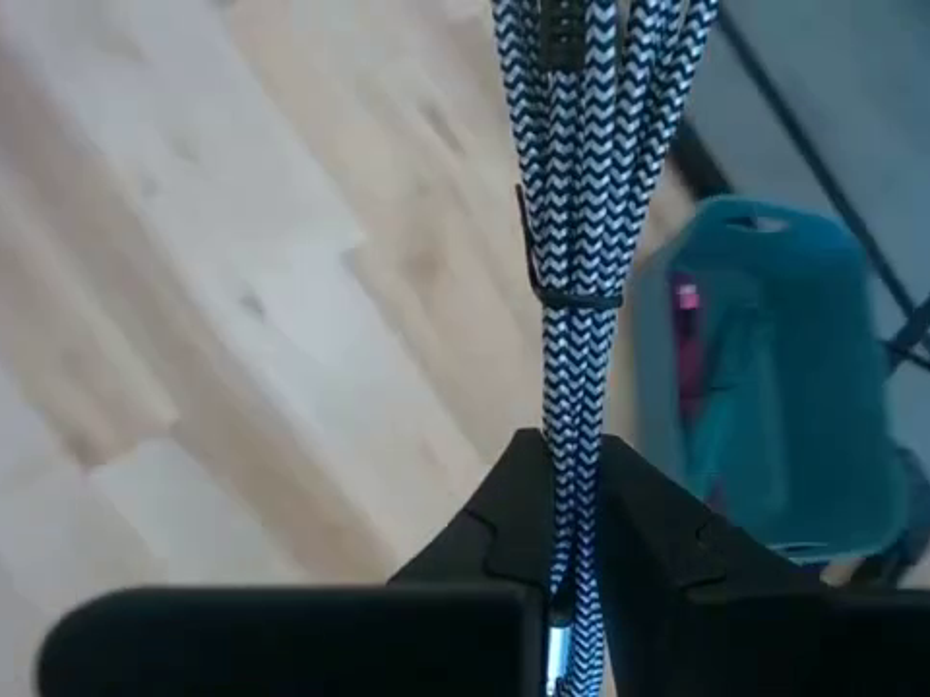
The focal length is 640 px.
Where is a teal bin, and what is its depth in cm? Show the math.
Pixel: (777, 454)
Opposite edges: (639, 401), (881, 360)
Apparent size = sqrt((881 - 639)^2 + (401 - 360)^2) = 245 px
Real size: about 15.6 cm
Distance from the camera = focal length * real size / apparent size = 640 * 15.6 / 245 = 40.8 cm
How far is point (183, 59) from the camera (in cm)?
33.2
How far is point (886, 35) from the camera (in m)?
2.25
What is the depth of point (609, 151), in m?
0.08
